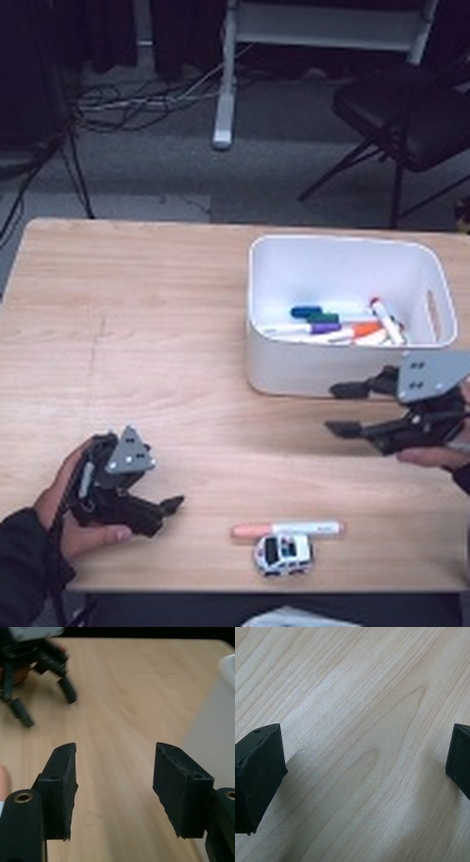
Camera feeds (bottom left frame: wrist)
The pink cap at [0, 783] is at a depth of 209 mm.
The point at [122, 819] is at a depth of 225 mm.
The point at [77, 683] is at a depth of 369 mm.
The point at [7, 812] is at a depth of 58 mm.
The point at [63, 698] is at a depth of 335 mm.
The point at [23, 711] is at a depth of 258 mm.
